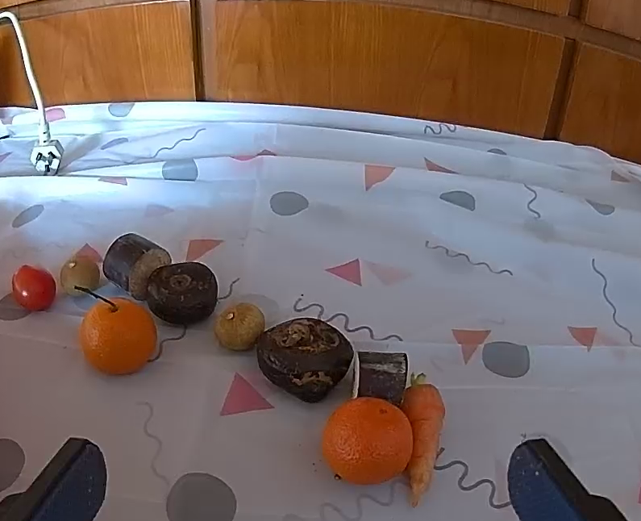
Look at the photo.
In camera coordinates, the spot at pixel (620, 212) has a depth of three hundred seventy-seven millimetres.
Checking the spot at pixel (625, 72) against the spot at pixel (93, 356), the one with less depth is the spot at pixel (93, 356).
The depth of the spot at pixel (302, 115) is four hundred eighty-six millimetres.
